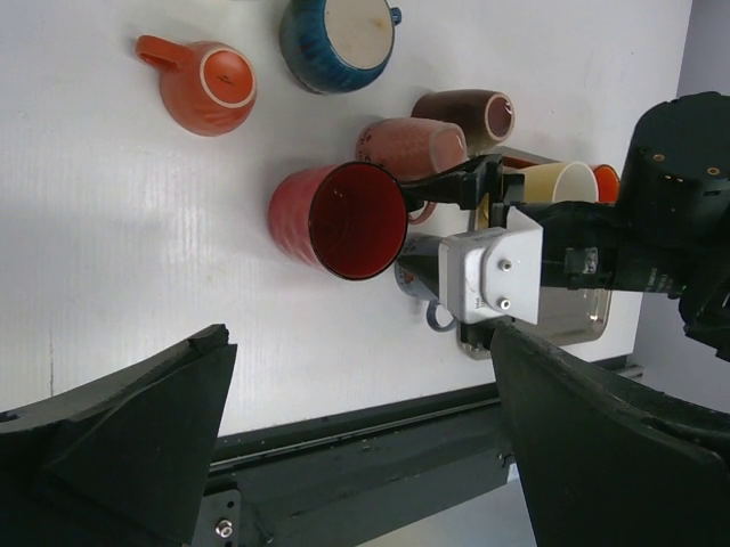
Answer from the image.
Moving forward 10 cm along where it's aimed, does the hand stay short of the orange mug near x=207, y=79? Yep
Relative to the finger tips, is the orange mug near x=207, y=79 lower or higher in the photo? Higher
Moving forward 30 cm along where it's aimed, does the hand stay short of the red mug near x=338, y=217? Nope
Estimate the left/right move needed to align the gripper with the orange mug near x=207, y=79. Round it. Left 10 cm
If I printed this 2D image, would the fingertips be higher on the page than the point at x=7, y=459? Yep
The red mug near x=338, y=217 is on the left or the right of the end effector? Left
